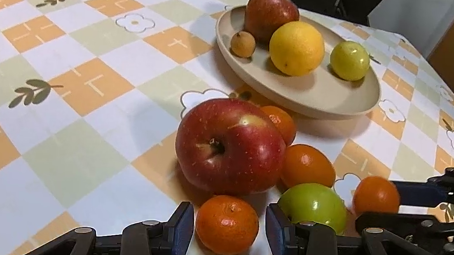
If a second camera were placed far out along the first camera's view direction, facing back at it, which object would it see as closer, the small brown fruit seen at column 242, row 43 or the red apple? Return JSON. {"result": "the small brown fruit"}
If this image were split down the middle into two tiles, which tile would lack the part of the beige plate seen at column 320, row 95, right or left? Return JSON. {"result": "left"}
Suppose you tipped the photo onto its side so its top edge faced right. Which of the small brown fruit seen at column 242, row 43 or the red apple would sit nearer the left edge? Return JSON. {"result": "the red apple"}
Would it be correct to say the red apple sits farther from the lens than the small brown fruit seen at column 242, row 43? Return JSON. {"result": "no"}
